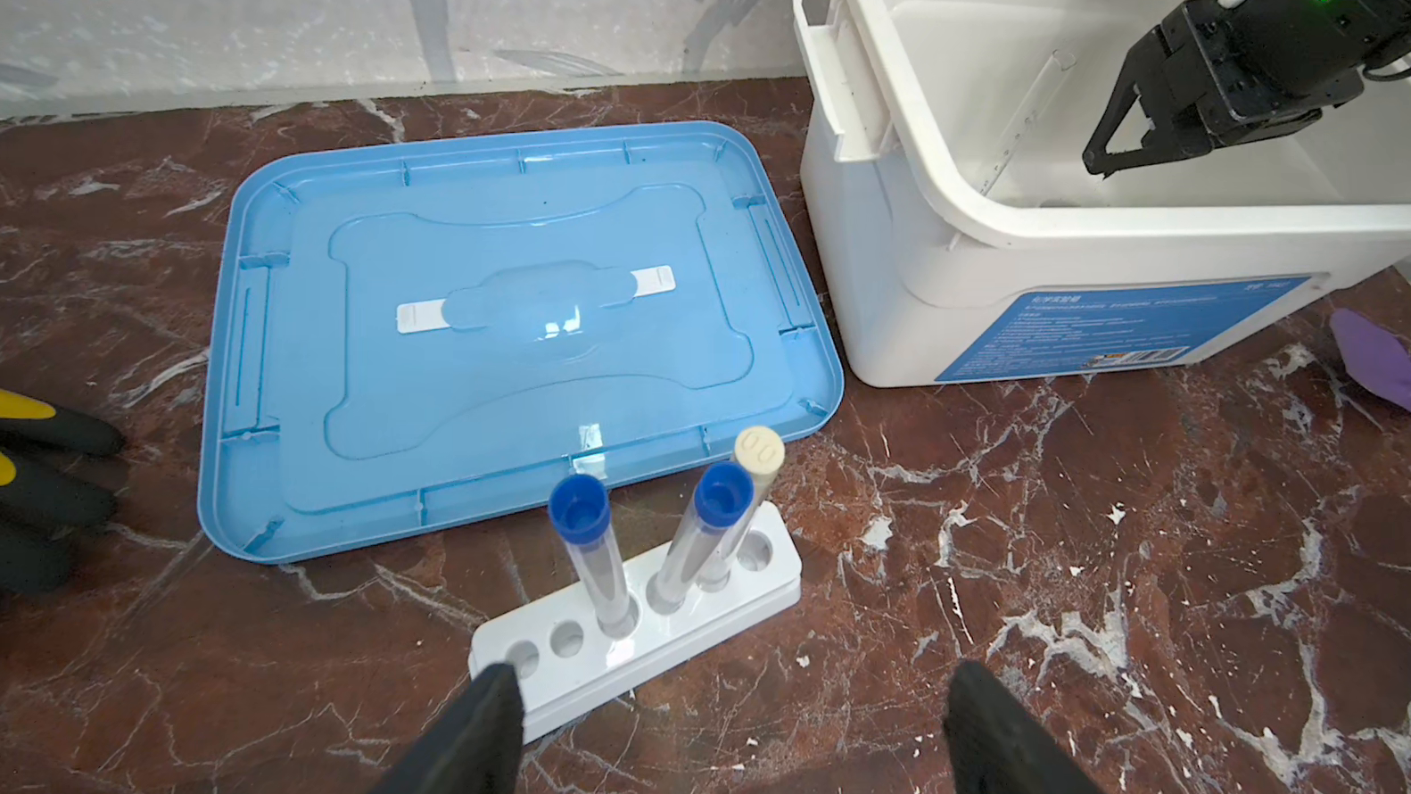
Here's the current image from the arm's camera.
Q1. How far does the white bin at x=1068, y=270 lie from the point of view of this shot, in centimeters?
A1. 27.4

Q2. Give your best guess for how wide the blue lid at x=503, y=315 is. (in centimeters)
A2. 34.4

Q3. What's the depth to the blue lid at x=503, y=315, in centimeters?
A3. 36.5

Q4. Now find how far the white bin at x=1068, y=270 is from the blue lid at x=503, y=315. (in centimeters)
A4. 30.7

